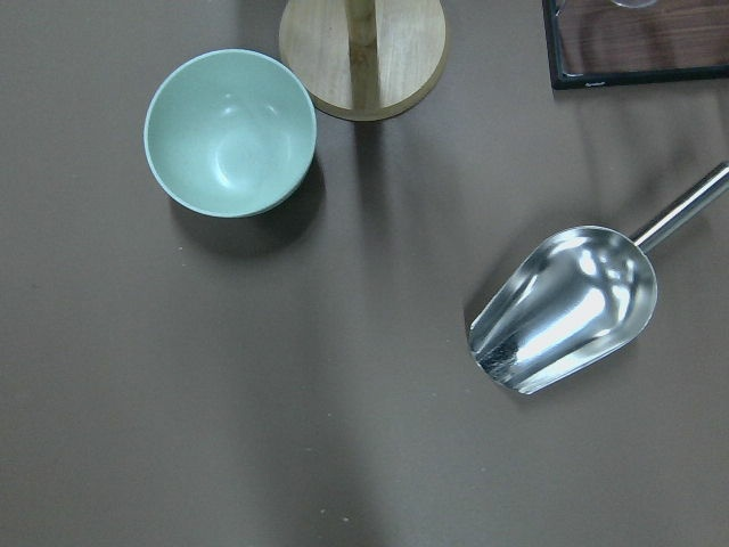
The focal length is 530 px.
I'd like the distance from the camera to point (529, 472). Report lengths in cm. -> 42.7 cm
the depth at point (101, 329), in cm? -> 45.2 cm
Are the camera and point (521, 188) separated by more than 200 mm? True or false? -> True
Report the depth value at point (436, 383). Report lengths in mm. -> 437 mm
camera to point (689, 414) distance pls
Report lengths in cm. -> 42.8 cm
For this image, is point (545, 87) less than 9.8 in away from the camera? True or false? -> False
